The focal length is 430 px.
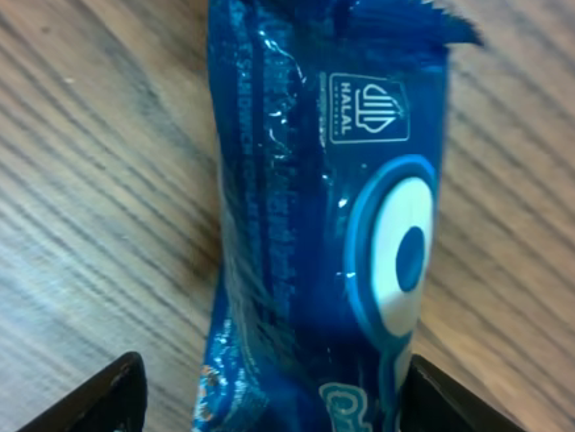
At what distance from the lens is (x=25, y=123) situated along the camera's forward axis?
96 mm

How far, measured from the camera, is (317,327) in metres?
0.067

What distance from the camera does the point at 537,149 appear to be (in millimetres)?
111

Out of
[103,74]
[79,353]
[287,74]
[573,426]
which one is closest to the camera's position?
[287,74]

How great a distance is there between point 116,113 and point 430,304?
0.097 meters

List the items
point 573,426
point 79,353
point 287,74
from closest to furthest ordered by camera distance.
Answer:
point 287,74 → point 79,353 → point 573,426

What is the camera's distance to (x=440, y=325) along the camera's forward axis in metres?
0.124

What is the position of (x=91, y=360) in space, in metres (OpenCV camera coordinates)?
(-0.055, 0.041, 0.117)

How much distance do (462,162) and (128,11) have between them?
0.284ft

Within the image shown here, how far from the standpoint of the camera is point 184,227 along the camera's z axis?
10.8 cm

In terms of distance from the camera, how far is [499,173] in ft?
0.366

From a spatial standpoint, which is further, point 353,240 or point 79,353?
point 79,353

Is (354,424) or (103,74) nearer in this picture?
(354,424)

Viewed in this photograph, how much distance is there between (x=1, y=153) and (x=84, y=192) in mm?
21

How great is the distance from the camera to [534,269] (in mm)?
122

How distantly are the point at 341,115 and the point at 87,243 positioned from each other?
76 mm

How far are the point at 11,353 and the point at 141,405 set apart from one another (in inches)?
1.95

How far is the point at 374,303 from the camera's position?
0.066 m

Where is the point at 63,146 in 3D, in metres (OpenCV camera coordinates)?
(-0.053, -0.016, 0.098)

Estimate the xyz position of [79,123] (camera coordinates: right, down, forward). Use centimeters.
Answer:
(-4.8, -2.2, 9.7)

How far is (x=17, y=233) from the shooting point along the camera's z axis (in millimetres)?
104

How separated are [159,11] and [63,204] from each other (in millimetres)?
51

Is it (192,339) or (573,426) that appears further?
(573,426)
